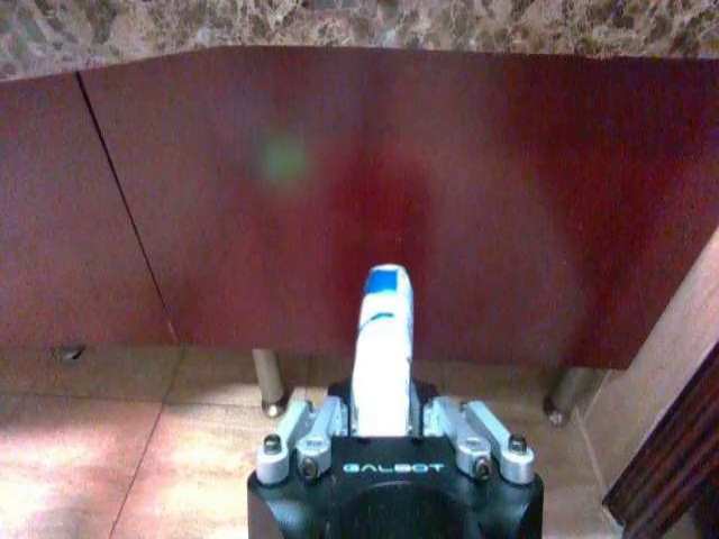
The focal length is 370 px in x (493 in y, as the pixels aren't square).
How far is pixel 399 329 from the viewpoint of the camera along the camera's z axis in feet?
0.737
